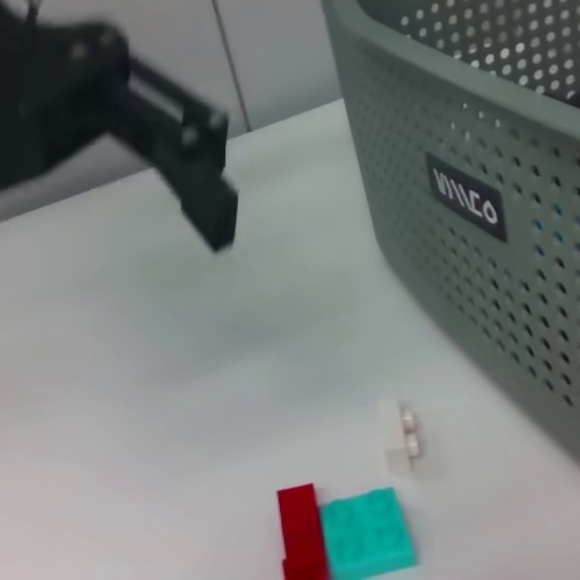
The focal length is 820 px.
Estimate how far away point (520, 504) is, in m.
0.321
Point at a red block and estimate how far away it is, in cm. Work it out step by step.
Location: (299, 534)
Edge pixels: (281, 534), (320, 531)
Apparent span = √((320 - 281)² + (534 - 531)²) = 39 px
Real span ≈ 1.6 cm
Distance = focal length · real span / apparent span = 820 · 1.6 / 39 = 33.6 cm
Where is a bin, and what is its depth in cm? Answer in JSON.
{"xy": [542, 241], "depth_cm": 27.9}
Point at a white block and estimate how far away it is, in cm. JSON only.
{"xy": [398, 435], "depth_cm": 34.8}
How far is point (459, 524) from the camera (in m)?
0.321
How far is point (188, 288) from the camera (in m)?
0.514
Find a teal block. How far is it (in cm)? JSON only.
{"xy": [368, 534], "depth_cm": 31.5}
